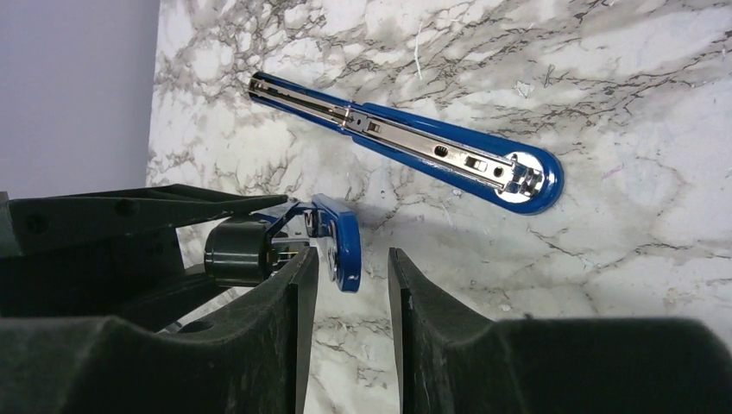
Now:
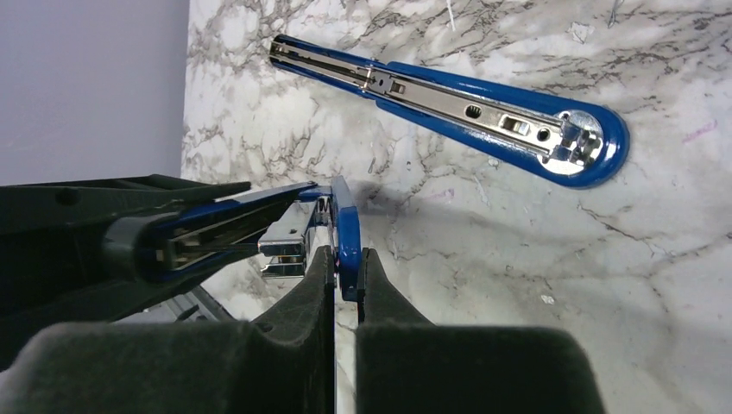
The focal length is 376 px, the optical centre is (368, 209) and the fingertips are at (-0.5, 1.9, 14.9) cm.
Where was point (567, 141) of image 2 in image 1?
[517, 177]
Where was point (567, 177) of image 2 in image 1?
[518, 205]
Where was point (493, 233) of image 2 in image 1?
[459, 252]
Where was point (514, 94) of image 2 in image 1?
[474, 137]
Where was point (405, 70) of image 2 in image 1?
[380, 112]
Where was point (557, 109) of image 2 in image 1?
[508, 151]
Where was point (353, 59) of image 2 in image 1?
[331, 99]
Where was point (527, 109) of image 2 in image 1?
[485, 151]
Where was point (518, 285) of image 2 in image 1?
[481, 296]
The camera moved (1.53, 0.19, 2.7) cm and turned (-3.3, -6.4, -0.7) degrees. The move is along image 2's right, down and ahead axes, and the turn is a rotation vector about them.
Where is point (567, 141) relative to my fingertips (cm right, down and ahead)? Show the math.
Match in image 1: (517, 177)
Lens distortion: small
Without the rotation = (517, 177) rotated by (3.3, 6.4, 0.7) degrees = (570, 155)
Shift in y = 155 - 141 = 14 px
Pixels from centre = 155 - 209 = -54 px
Depth = (focal length * move down - pixels from centre * move ahead) / shift = (376 * 0.19 - (-54) * 2.7) / 14 = (71.44 - (-145.8)) / 14 = 217.24 / 14 = 15.5 cm
Right of the camera = (x - centre x) * depth / focal length = (567 - 368) * 15.5 / 376 = 8.2 cm
Down from the camera = (y - centre y) * depth / focal length = (141 - 209) * 15.5 / 376 = -2.8 cm
Offset = (right, down, depth) - fingertips = (8.2, -2.8, 15.5) - (-0.5, 1.9, 14.9) = (8.7, -4.7, 0.6) cm
Between the fingers? no
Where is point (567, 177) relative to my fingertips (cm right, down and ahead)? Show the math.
Match in image 1: (518, 205)
Lens distortion: small
Without the rotation = (518, 205) rotated by (3.3, 6.4, 0.7) degrees = (570, 185)
Shift in y = 185 - 177 = 8 px, too small to triangulate
Depth: about 16.4 cm
Right of the camera = (x - centre x) * depth / focal length = (567 - 368) * 16.4 / 376 = 8.7 cm
Down from the camera = (y - centre y) * depth / focal length = (177 - 209) * 16.4 / 376 = -1.4 cm
Offset = (right, down, depth) - fingertips = (8.7, -1.4, 16.4) - (-0.5, 1.9, 14.9) = (9.2, -3.3, 1.5) cm
Between the fingers? no
